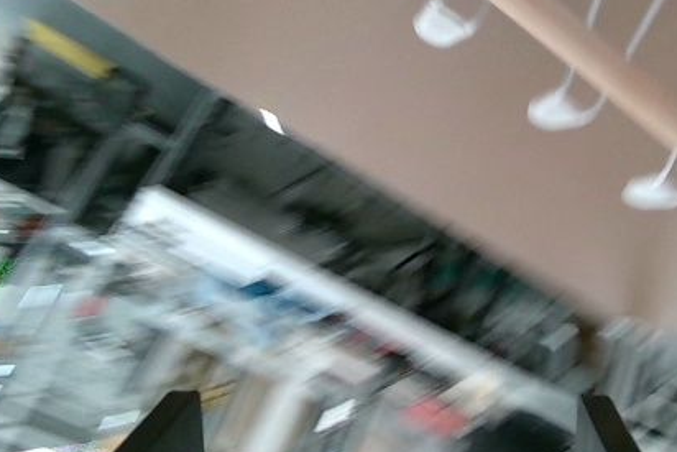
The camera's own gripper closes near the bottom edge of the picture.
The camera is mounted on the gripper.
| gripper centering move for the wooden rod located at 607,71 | right 70 mm; up 98 mm |
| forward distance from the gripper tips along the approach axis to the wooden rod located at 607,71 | 60 mm |
